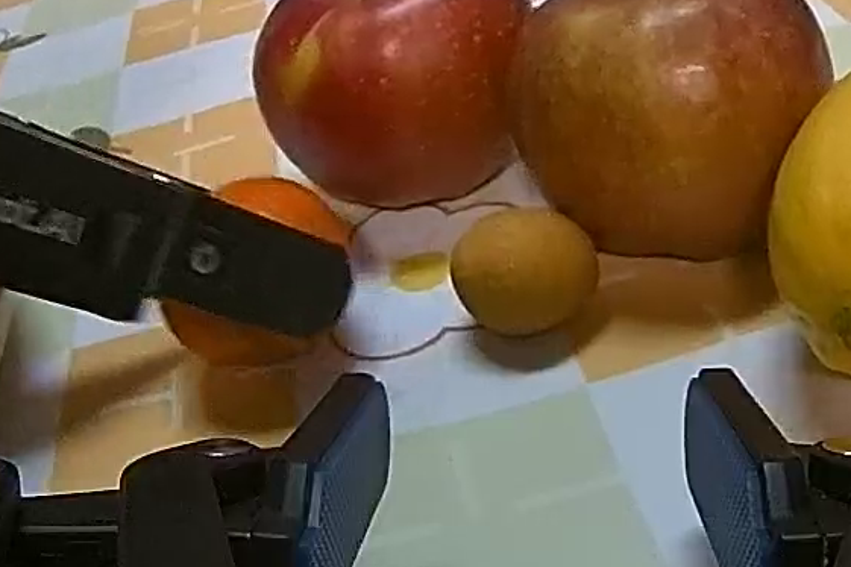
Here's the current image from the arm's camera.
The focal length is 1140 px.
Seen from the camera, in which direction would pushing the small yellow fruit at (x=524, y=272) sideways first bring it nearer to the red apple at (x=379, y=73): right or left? Left
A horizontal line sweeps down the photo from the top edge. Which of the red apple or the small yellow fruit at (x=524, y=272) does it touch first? The red apple
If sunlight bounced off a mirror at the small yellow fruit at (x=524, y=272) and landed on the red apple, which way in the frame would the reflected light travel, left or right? Left
